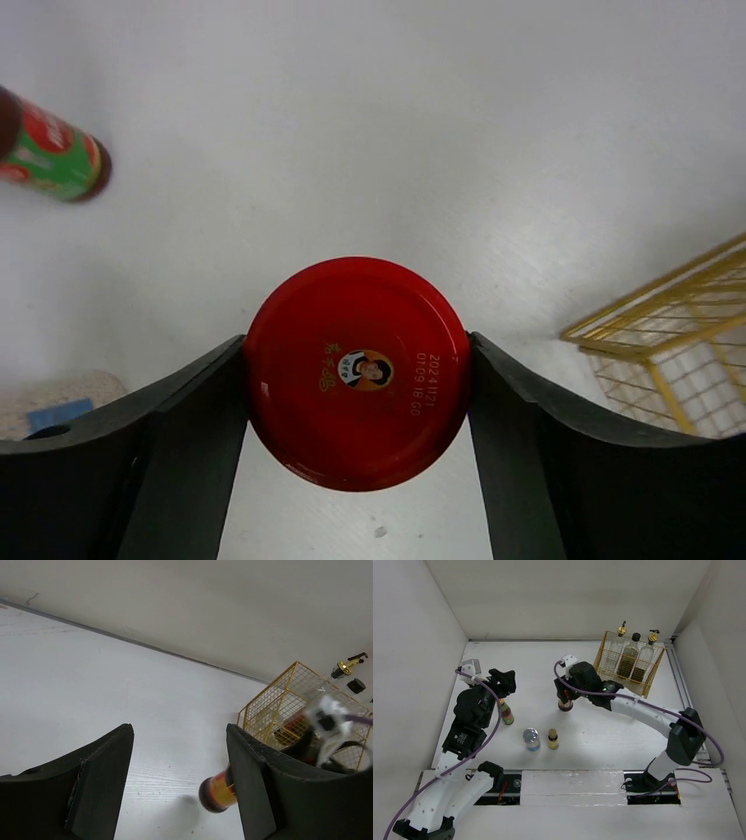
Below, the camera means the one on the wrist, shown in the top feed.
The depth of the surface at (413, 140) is 32.4 centimetres.
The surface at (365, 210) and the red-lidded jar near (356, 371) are 21.1 centimetres apart.
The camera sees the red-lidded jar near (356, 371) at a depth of 12.6 centimetres.
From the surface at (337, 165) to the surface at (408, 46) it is 10.0 centimetres.
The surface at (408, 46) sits 32.8 centimetres from the camera.
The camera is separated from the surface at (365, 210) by 32.3 centimetres.
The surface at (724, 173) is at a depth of 31.0 centimetres.
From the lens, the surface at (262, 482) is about 31.5 centimetres away.
